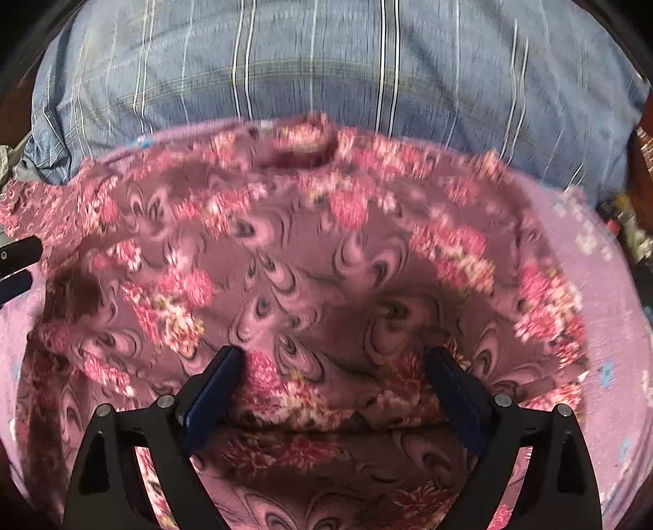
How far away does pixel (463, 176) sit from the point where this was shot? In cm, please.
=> It's about 19.6 cm away.
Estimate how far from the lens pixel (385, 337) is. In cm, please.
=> Maybe 11.5 cm.
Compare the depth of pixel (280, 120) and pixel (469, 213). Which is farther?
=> It would be pixel (280, 120).
